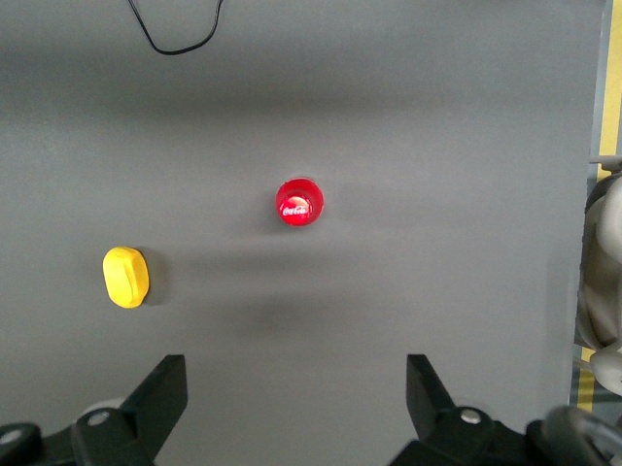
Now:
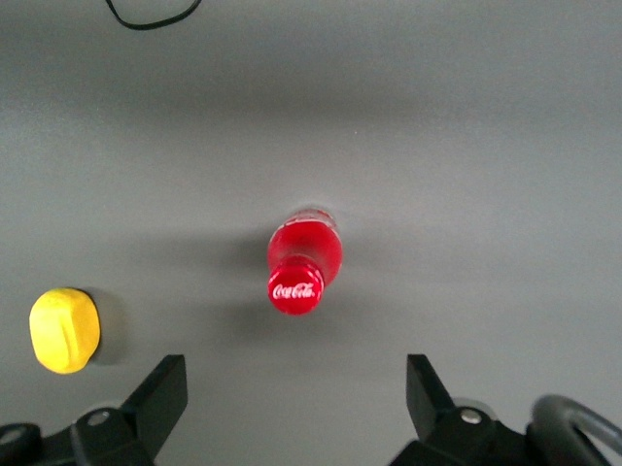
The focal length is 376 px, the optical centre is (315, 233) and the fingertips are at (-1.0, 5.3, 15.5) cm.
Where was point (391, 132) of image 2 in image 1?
[355, 120]
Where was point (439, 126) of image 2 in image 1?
[390, 114]
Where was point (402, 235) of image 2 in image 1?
[368, 194]
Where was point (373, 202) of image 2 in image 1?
[346, 171]
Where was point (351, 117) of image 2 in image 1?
[327, 111]
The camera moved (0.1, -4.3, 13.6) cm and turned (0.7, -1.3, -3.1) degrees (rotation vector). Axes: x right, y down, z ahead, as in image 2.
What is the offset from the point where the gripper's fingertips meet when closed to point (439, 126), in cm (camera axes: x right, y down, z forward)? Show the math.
Match in image 1: (390, 114)
Lens distortion: small
Without the rotation = (390, 114) rotated by (-0.7, 1.3, 3.1) degrees = (405, 123)
Parallax in x = 405 - 439 = -34 px
Pixels from centre = 405 - 315 = 90 px
Depth = (focal length * move right - pixels from centre * move ahead) / parallax = (376 * 0.1 - 90 * 13.6) / (-34) = (37.6 - 1224) / (-34) = -1186.4 / (-34) = 34.9 cm
Right of the camera = (x - centre x) * depth / focal length = (439 - 315) * 34.9 / 376 = 11.5 cm
Down from the camera = (y - centre y) * depth / focal length = (126 - 233) * 34.9 / 376 = -9.9 cm
From the fingertips = (right, down, depth) - fingertips = (11.5, -9.9, 34.9) - (-1.0, 5.3, 15.5) = (12.5, -15.2, 19.4) cm
Is that point where the fingertips would close? no
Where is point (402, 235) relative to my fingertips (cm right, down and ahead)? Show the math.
Match in image 1: (368, 194)
Lens distortion: small
Without the rotation = (368, 194) rotated by (-0.7, 1.3, 3.1) degrees = (379, 202)
Parallax in y = 202 - 235 = -33 px
Pixels from centre = 202 - 233 = -31 px
Depth = (focal length * move down - pixels from centre * move ahead) / parallax = (376 * (-4.3) - (-31) * 13.6) / (-33) = (-1616.8 - (-421.6)) / (-33) = -1195.2 / (-33) = 36.2 cm
Right of the camera = (x - centre x) * depth / focal length = (402 - 315) * 36.2 / 376 = 8.4 cm
Down from the camera = (y - centre y) * depth / focal length = (235 - 233) * 36.2 / 376 = 0.2 cm
From the fingertips = (right, down, depth) - fingertips = (8.4, 0.2, 36.2) - (-1.0, 5.3, 15.5) = (9.4, -5.1, 20.7) cm
Is that point where the fingertips would close? no
